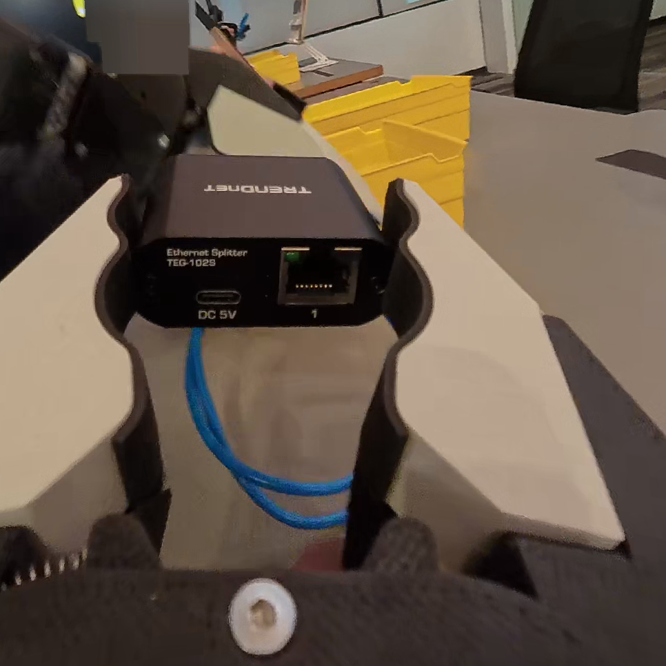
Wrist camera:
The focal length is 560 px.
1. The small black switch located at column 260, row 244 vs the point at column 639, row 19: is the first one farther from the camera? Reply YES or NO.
NO
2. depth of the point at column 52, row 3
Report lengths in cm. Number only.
301.6
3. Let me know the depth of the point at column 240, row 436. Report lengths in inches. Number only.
15.0
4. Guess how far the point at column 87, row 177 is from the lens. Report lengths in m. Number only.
0.240
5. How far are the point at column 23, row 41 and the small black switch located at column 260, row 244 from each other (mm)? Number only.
124
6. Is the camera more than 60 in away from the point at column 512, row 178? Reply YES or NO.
NO
